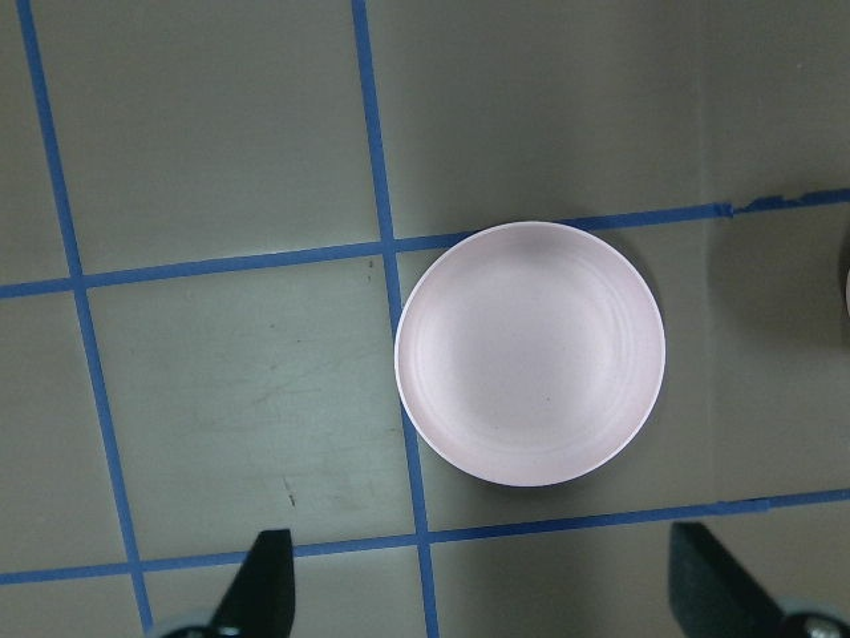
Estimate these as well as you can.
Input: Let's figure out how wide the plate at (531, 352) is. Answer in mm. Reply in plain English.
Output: The span of the plate at (531, 352) from edge to edge is 201 millimetres.
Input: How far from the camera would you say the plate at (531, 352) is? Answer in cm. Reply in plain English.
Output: In camera coordinates, the plate at (531, 352) has a depth of 47.8 centimetres.
